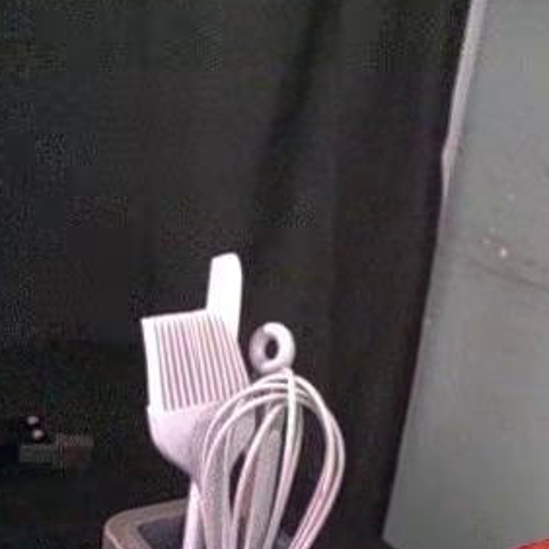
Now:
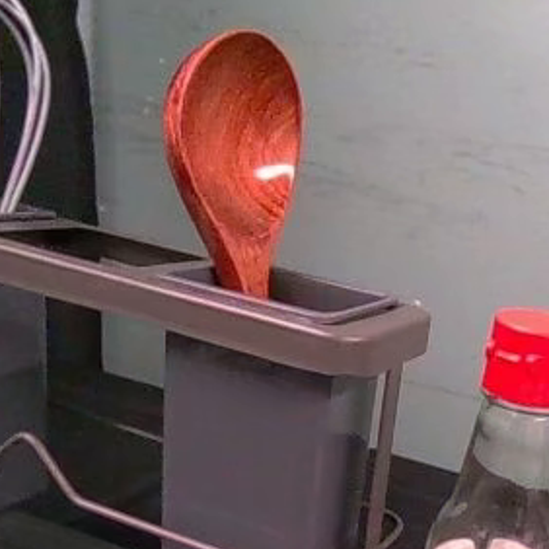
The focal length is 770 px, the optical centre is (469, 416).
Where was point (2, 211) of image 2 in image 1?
out of view
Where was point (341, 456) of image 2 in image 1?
out of view
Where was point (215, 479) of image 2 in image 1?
out of view
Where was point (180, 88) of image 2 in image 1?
out of view
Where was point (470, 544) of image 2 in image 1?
out of view
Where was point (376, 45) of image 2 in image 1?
out of view
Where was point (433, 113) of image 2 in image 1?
out of view
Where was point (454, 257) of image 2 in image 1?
out of view
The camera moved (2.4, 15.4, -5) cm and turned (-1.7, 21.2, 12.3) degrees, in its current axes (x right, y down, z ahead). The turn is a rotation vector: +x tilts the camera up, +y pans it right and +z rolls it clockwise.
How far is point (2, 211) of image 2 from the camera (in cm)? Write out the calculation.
In image 1: out of view, so can't triangulate
Depth by eye ≈ 27.9 cm
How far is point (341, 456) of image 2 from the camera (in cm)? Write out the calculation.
In image 1: out of view, so can't triangulate
Depth by eye ≈ 24.6 cm
